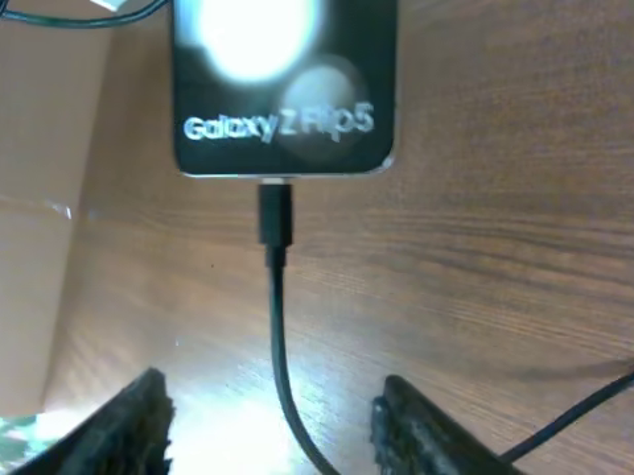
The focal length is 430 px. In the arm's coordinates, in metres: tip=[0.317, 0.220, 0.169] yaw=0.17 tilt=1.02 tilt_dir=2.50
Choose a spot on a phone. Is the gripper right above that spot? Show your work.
Phone: pixel (284, 63)
Where the gripper would land: (546, 366)
Error right in the picture ≈ -0.001 m
Error up in the picture ≈ 0.085 m
Picture right, in the arm's axes = (cos(yaw), sin(yaw)) = (cos(0.17), sin(0.17)) = (0.986, 0.169)
Picture up, in the arm's axes = (-sin(yaw), cos(yaw)) = (-0.169, 0.986)
Move = error right × picture right + error up × picture up = -0.001 × (0.986, 0.169) + 0.085 × (-0.169, 0.986) = (-0.015, 0.084) m
Target = tip + move = (0.317, 0.220) + (-0.015, 0.084) = (0.302, 0.304) m
Length of the move = √((-0.015)² + 0.084²) = 0.085 m
Lined up (within 0.02 m)? 0.085 ≥ 0.02, so no
